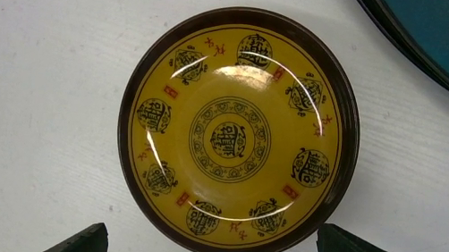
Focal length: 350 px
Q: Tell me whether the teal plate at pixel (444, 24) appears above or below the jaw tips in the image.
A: above
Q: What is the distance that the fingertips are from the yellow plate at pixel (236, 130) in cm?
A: 9.1 cm
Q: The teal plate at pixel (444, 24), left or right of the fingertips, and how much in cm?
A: right 12.8 cm
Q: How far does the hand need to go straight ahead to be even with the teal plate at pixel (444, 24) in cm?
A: 10.6 cm
